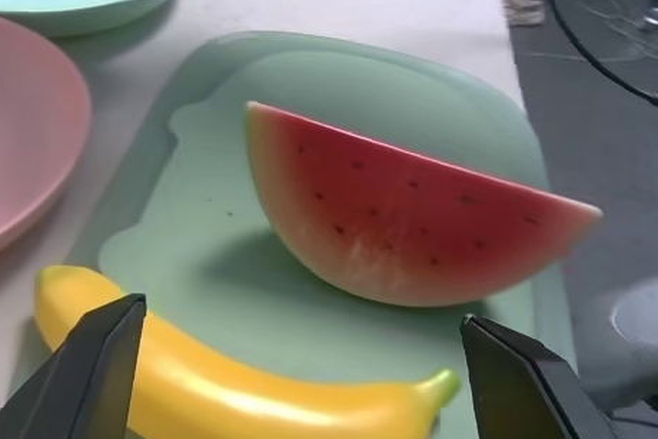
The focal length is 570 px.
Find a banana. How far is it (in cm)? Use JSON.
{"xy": [262, 429], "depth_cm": 16.7}
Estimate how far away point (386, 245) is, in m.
0.217
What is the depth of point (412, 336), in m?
0.230
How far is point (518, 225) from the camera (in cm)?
20.2
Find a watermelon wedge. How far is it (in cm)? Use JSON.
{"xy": [398, 228], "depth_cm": 21.2}
